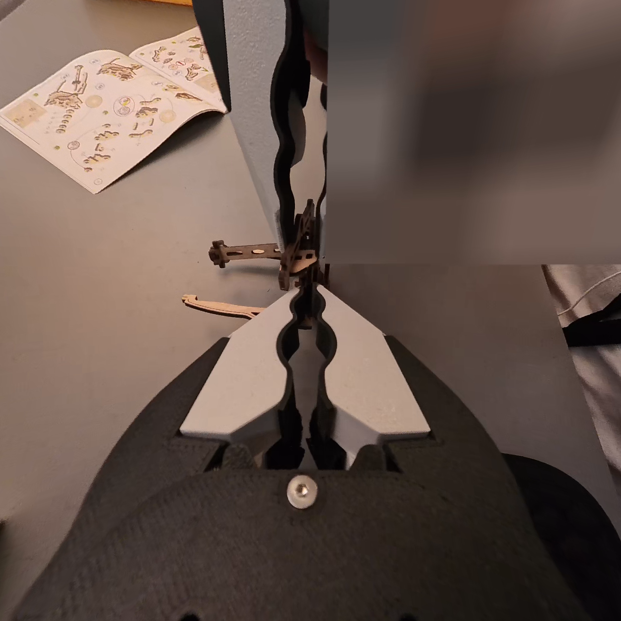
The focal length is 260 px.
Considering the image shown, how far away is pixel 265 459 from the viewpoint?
14.7 cm

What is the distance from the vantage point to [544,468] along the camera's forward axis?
0.151 meters

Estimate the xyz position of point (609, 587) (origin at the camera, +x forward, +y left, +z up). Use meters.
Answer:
(0.125, -0.144, -0.133)

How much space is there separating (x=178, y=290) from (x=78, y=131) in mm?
191

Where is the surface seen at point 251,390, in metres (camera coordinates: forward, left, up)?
(0.075, 0.017, -0.023)

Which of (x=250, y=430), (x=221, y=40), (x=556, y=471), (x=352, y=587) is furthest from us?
(x=556, y=471)

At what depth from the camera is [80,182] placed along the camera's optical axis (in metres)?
0.215

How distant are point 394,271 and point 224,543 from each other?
0.200m

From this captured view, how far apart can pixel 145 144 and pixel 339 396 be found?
28.1 cm

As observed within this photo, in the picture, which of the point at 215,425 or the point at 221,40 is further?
the point at 221,40

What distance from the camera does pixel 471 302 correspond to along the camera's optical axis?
207 mm

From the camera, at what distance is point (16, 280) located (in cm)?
17.7

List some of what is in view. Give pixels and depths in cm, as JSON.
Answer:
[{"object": "slotted strut", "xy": [245, 253], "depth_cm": 16.0}, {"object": "open instruction booklet", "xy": [101, 111], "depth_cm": 24.1}]

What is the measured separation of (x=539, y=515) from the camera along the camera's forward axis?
136 millimetres

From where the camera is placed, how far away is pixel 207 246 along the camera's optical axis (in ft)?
0.667

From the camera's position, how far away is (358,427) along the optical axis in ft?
0.216

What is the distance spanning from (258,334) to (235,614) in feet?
0.228

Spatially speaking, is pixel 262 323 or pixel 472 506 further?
pixel 262 323
